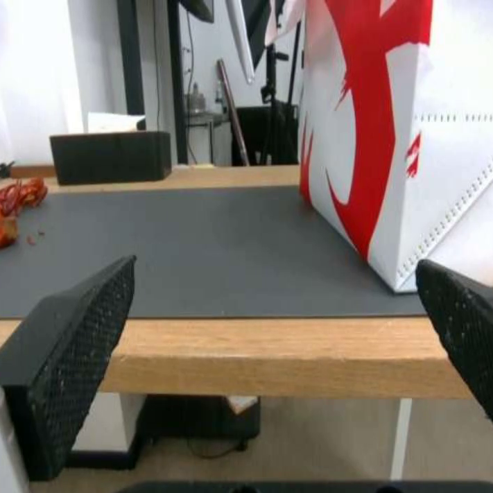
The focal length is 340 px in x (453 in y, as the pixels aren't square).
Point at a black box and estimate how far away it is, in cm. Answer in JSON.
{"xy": [124, 157], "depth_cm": 68.8}
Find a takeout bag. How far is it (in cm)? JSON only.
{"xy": [438, 123], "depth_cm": 21.2}
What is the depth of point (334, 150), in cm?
31.9
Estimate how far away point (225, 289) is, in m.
0.262
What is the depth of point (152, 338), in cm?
21.2
